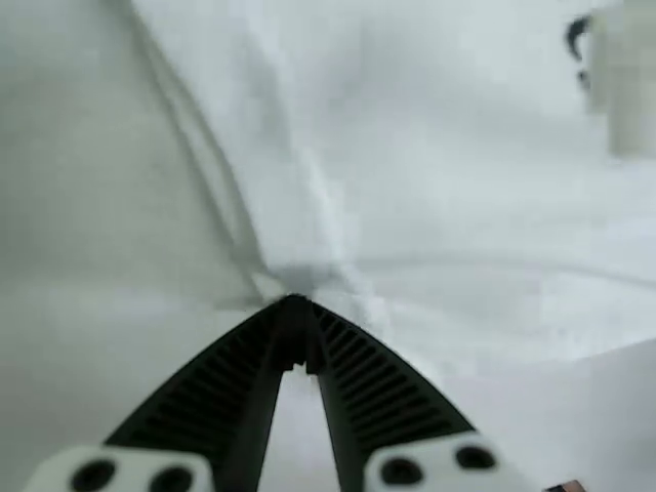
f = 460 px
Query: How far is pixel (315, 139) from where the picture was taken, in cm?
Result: 10.2 cm
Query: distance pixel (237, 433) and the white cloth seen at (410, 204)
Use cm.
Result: 6.6 cm
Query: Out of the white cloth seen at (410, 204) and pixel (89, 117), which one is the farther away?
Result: the white cloth seen at (410, 204)
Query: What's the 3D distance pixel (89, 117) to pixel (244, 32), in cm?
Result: 3.6 cm
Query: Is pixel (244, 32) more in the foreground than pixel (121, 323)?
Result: yep
